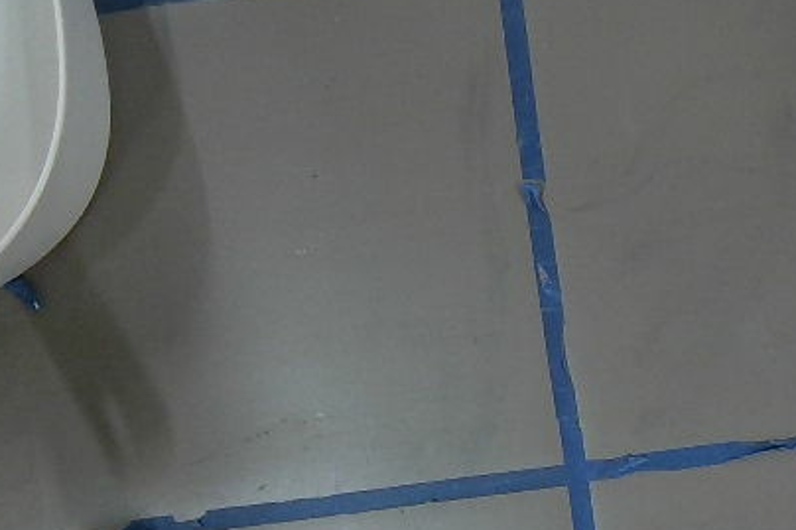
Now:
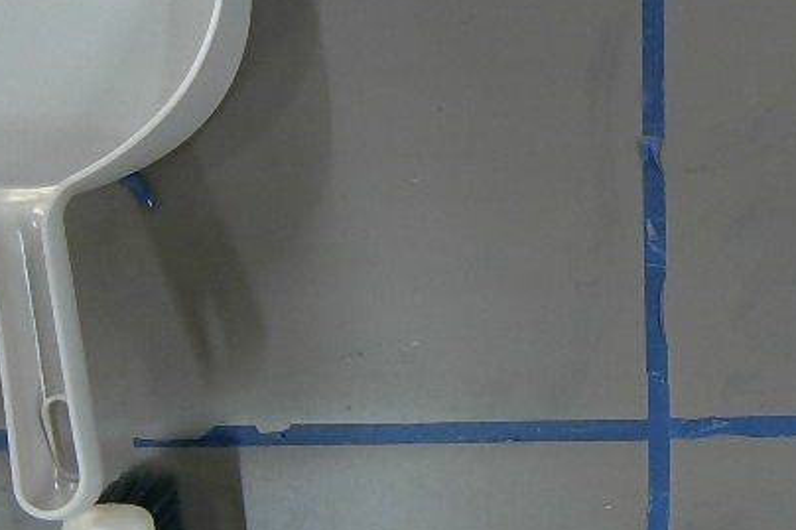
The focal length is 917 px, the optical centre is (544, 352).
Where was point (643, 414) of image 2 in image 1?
[559, 460]
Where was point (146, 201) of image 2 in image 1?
[33, 305]
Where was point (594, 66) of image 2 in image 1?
[464, 114]
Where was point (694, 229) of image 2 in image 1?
[587, 268]
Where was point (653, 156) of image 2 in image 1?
[536, 199]
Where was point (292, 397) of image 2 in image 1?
[204, 482]
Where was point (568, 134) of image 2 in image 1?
[447, 187]
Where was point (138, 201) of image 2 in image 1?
[25, 306]
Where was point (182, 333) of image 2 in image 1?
[86, 431]
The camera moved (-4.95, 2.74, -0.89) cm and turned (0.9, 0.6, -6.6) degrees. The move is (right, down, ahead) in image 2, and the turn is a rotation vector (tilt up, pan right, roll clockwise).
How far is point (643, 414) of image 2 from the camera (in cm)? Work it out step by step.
Same point in image 1: (559, 460)
Lens distortion: small
Without the rotation = (559, 460) rotated by (-0.9, -0.6, 6.6) degrees = (536, 475)
Disparity in x = 536 - 643 = -107 px
Pixels from centre = 536 - 544 = -8 px
Depth = (focal length * move right - pixels from centre * move ahead) / disparity = (917 * (-4.95) - (-8) * (-0.89)) / (-107) = (-4539.15 - 7.12) / (-107) = -4546.27 / (-107) = 42.5 cm
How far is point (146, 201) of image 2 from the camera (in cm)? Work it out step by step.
Same point in image 1: (33, 305)
Lens distortion: small
Without the rotation = (33, 305) rotated by (-0.9, -0.6, 6.6) degrees = (29, 260)
Disparity in x = 29 - 146 = -117 px
Pixels from centre = 29 - 544 = -515 px
Depth = (focal length * move right - pixels from centre * move ahead) / disparity = (917 * (-4.95) - (-515) * (-0.89)) / (-117) = (-4539.15 - 458.35) / (-117) = -4997.5 / (-117) = 42.7 cm
